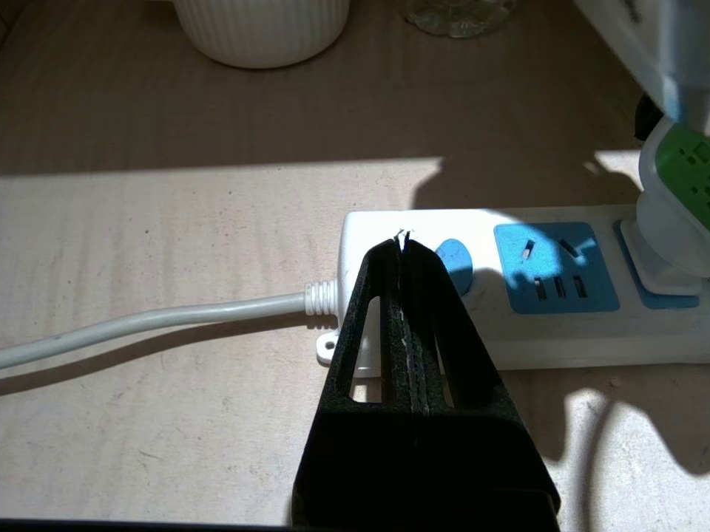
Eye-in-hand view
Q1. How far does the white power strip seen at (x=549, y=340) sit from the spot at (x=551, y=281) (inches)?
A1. 0.7 inches

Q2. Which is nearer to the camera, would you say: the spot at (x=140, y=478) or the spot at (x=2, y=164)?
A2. the spot at (x=140, y=478)

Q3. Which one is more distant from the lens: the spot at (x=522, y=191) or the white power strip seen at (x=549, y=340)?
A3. the spot at (x=522, y=191)

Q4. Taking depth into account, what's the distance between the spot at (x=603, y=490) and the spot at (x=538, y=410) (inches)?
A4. 1.2 inches

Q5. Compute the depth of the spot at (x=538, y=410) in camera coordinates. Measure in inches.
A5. 6.5 inches

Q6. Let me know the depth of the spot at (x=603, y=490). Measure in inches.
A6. 6.1 inches

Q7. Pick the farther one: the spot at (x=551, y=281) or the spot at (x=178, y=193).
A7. the spot at (x=178, y=193)

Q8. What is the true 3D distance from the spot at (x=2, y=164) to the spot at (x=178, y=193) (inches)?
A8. 3.4 inches

